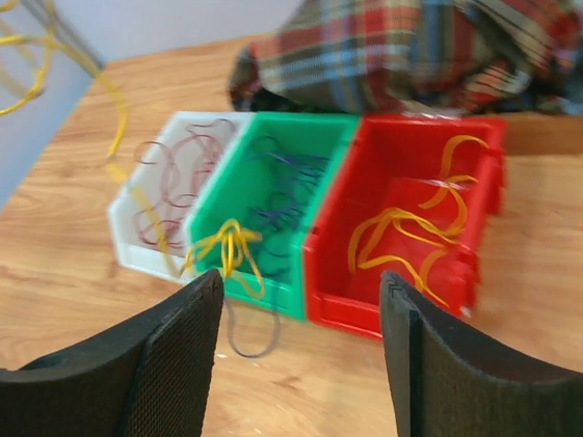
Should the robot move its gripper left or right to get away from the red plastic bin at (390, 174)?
left
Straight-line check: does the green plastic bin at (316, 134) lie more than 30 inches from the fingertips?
No
